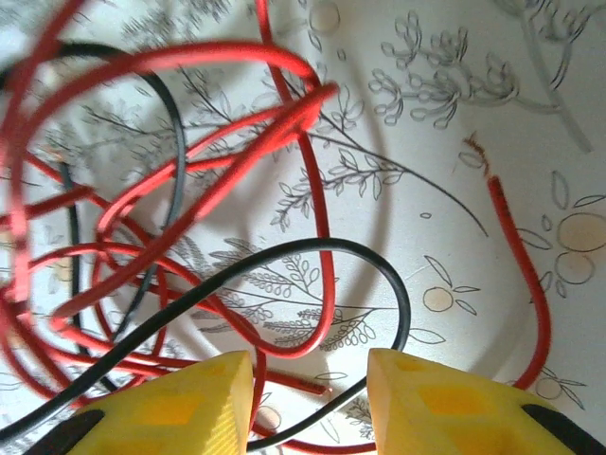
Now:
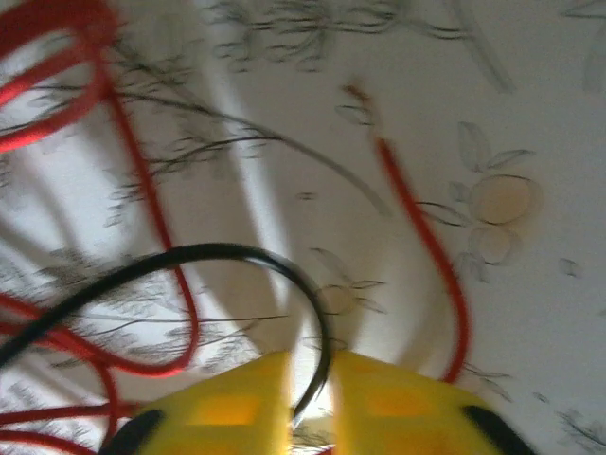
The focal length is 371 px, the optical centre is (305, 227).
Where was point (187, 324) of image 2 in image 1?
[316, 307]
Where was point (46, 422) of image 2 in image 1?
hidden
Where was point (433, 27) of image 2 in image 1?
[535, 104]
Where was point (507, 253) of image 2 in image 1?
[586, 276]
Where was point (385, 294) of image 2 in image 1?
[479, 298]
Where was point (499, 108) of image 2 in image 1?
[584, 163]
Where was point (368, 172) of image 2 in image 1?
[477, 202]
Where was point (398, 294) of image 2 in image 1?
[491, 300]
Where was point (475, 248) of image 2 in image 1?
[559, 269]
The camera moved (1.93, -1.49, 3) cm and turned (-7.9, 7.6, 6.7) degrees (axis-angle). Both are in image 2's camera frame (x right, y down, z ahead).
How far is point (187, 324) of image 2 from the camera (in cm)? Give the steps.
In image 1: (316, 307)
Lens distortion: small
With the camera's turn undone = (316, 307) rotated by (7.9, -7.6, -6.7) degrees = (273, 256)
Shift in x = 273 − 187 = 86 px
Pixels from centre = 273 − 305 = -32 px
Depth = (focal length × move right − pixels from centre × move ahead) ÷ shift = (371 × 1.93 − (-32) × 3) ÷ 86 = (716.03 − (-96)) ÷ 86 = 812.03 ÷ 86 = 9.4 cm
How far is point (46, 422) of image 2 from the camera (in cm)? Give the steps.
In image 1: hidden, so can't triangulate
Estimated depth ≈ 10.8 cm
